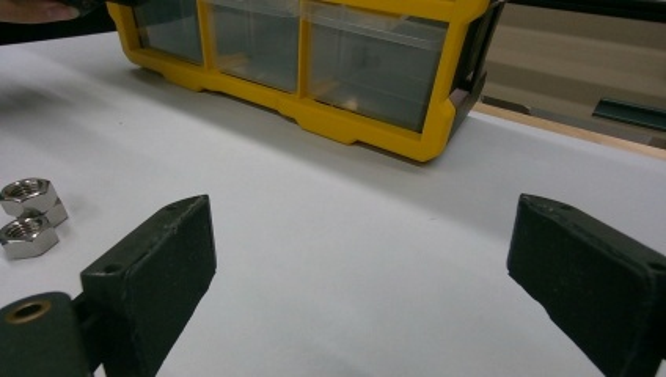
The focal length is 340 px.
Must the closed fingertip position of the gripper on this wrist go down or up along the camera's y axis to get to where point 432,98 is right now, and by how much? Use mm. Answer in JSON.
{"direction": "up", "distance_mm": 71}

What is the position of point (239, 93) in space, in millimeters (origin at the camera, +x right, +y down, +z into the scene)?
(-93, -95, 342)

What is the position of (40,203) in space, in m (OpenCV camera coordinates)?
(-0.159, 0.008, 0.185)

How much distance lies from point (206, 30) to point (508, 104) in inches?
46.88

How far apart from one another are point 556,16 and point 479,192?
1129mm

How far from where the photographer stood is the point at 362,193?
0.792 ft

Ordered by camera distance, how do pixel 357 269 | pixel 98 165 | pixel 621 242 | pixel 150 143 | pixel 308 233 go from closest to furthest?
pixel 621 242 → pixel 357 269 → pixel 308 233 → pixel 98 165 → pixel 150 143

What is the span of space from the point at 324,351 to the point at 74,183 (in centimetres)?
20.2

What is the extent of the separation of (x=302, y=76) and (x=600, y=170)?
27.2 centimetres

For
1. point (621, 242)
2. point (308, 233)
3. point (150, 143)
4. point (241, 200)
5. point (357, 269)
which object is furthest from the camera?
point (150, 143)

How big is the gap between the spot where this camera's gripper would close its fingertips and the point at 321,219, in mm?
106

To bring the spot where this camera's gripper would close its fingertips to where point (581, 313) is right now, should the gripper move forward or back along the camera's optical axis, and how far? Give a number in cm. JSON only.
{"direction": "back", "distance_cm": 3.9}

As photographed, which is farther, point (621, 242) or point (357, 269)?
point (357, 269)

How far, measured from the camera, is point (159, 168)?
249 mm

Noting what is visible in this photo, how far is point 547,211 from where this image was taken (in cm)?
8.2

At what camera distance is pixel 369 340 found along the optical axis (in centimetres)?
15.2

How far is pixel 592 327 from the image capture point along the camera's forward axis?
71mm

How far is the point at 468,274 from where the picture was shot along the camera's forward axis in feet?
0.613

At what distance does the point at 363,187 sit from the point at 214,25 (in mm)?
227

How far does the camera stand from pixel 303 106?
0.987 ft

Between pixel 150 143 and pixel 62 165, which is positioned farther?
pixel 150 143

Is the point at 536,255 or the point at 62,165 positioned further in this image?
the point at 62,165

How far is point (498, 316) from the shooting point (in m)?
0.166

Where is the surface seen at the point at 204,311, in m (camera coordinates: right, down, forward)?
(-0.059, 0.057, 0.157)

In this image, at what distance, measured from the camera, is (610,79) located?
1.061m

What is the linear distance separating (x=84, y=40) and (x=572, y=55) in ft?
4.230

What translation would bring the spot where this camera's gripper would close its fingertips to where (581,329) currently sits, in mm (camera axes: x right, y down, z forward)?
(45, 24, -39)
